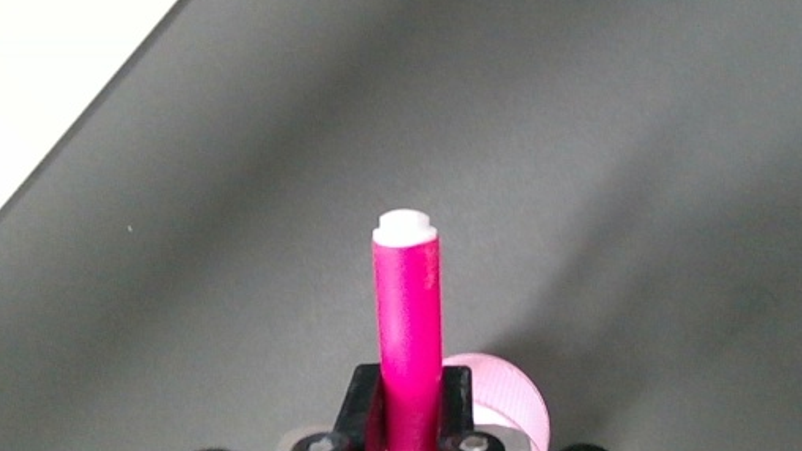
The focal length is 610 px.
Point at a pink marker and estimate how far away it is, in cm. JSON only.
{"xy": [404, 242], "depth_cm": 13.6}
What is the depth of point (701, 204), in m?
0.327
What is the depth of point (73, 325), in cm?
38.6
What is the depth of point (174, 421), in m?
0.373
